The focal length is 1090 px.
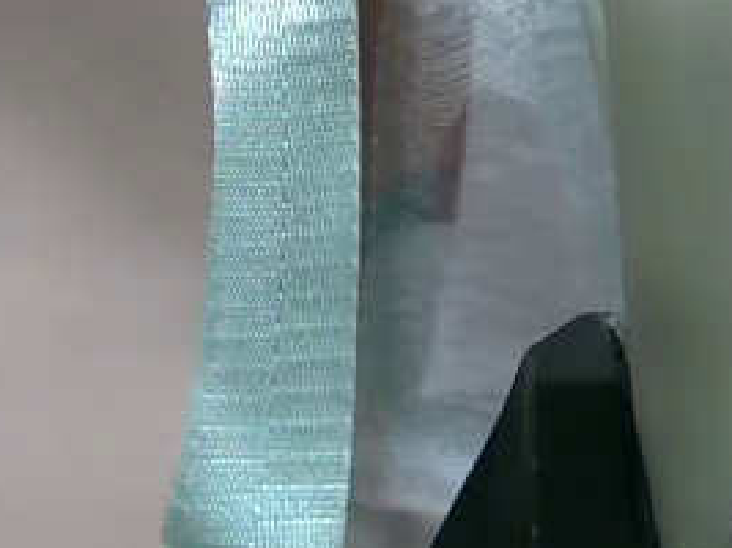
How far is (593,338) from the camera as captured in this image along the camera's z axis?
79mm

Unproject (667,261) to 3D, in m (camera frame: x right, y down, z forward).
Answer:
(0.017, -0.001, 0.059)

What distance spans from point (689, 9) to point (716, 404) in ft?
0.079

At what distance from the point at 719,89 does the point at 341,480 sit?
2.49 inches

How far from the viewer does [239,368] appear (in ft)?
0.373

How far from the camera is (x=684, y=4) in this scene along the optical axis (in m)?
0.057

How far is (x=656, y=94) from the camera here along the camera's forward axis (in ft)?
0.190

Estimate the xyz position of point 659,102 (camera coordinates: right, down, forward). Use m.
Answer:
(0.016, -0.009, 0.058)

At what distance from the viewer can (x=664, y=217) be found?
0.058 meters

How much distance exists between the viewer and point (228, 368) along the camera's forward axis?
12.1 cm

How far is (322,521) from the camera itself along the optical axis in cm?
11.0

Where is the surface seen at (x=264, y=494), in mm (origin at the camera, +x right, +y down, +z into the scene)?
(-10, 22, 114)

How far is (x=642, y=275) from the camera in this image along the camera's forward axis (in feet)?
0.197

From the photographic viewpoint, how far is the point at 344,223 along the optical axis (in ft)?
0.351
